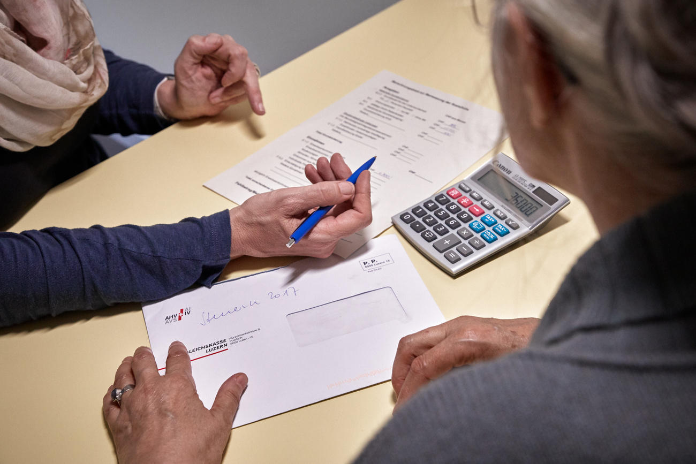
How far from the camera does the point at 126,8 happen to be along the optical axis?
1.57 meters

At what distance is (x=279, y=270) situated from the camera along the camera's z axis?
671mm

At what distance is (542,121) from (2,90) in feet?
2.45

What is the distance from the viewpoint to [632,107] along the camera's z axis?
24cm

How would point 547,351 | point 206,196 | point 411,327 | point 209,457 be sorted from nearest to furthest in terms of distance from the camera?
point 547,351 → point 209,457 → point 411,327 → point 206,196

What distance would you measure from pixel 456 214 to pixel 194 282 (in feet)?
1.13

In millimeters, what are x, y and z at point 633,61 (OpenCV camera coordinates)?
(127, -75, 232)

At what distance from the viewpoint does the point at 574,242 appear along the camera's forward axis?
0.65 meters

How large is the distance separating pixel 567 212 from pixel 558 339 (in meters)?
0.43

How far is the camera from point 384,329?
59 centimetres

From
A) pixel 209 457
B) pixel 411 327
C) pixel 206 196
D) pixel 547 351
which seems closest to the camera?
pixel 547 351

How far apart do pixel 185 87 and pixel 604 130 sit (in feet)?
2.63

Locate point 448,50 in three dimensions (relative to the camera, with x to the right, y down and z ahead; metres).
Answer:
(0.20, -0.36, 1.03)

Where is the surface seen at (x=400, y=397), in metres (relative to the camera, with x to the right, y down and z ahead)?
(0.05, 0.16, 0.51)

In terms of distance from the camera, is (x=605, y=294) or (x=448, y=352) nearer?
(x=605, y=294)

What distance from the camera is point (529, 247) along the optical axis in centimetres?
65

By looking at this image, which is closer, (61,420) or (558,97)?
(558,97)

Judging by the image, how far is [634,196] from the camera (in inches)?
12.1

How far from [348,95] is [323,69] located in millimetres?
112

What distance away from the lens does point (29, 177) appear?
0.82 m

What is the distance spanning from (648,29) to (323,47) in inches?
36.7

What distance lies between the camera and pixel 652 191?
296 mm

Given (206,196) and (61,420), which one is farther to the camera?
(206,196)
